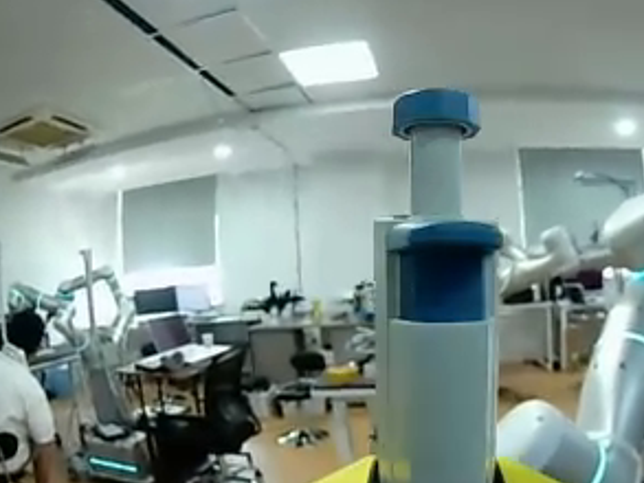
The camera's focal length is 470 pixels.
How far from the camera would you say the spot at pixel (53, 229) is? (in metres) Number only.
5.18

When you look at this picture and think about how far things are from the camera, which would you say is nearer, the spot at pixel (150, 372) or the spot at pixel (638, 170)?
spot at pixel (150, 372)

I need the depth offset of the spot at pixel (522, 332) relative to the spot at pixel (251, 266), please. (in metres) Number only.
-0.87

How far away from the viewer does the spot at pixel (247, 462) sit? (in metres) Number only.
2.70

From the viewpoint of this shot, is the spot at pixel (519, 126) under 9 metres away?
yep

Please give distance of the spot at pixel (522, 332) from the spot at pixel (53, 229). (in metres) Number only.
5.71

